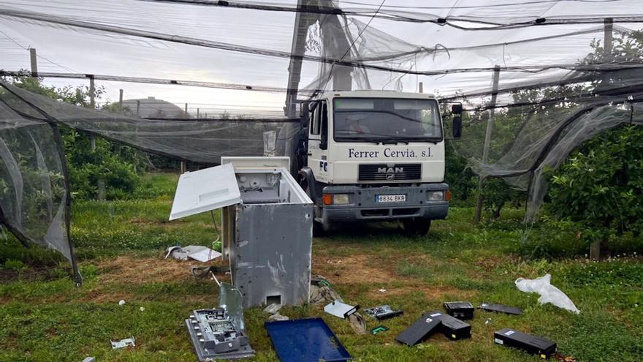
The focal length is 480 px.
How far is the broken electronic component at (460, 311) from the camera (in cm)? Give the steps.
Opposite edges: (444, 308), (474, 308)
Physical size ≈ 29.0 cm
Size in the image = 474 - 444 = 30 px
Distance from the camera = focal length × physical size / size in the image = 480 × 29.0 / 30 = 464.0 cm
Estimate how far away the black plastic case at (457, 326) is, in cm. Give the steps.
Opposite edges: (440, 322), (471, 336)
Physical size ≈ 28.8 cm
Size in the image = √((471 - 440)² + (336 - 322)²) = 34 px
Distance from the camera = focal length × physical size / size in the image = 480 × 28.8 / 34 = 406.6 cm
